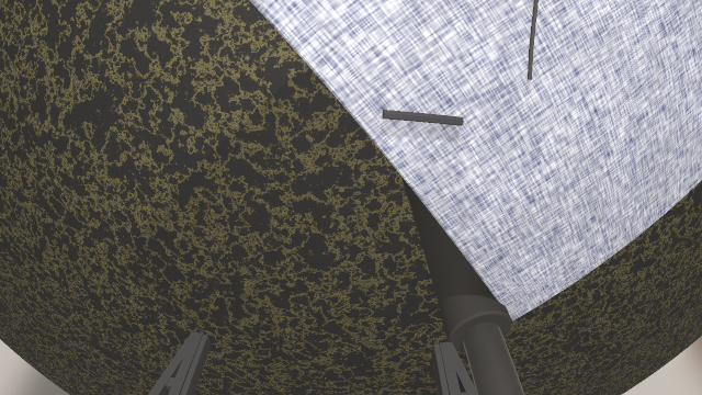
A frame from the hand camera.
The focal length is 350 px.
Query: Is it the case that the spot at 274,35 is closer to the camera than the spot at 75,305? Reply YES or NO.
Result: YES
Query: How far into the scene is the spot at 247,166, counting from the camera? No need to be exact.
Result: 4 ft
Query: What's the camera's distance to the spot at 111,102? No need to be exact.
Result: 4 ft
Query: At what distance from the camera does the spot at 153,168 appear? No need to be exact.
Result: 4 ft
